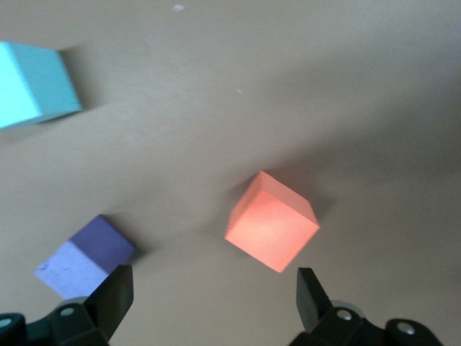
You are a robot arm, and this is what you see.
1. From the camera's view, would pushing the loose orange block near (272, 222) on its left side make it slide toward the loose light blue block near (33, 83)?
No.
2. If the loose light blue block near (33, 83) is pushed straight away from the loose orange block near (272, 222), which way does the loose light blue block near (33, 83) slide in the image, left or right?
Left.
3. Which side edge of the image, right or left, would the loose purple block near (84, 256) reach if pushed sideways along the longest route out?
Right.
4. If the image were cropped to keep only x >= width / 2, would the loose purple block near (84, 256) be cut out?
Yes.
